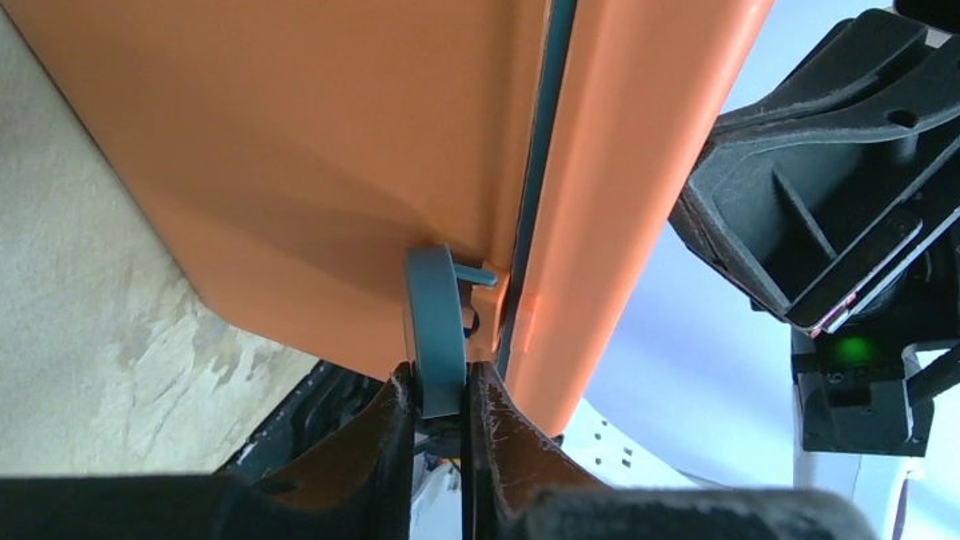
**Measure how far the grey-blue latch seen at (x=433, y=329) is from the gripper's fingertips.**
Roughly 30 millimeters

